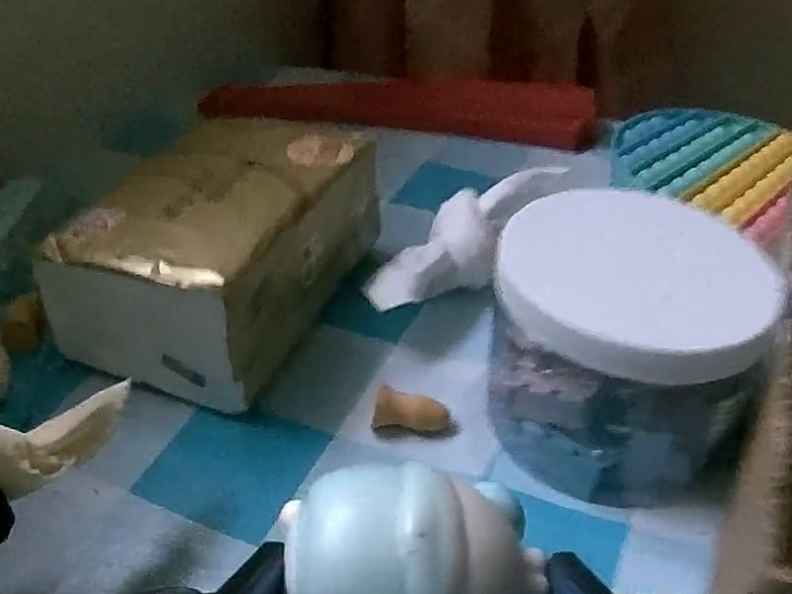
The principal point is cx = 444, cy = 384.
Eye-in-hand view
where is the white-lidded jar relative to the camera? answer as x, y, z in cm, using x right, y down, z forward.

(6.0, -1.9, 21.1)

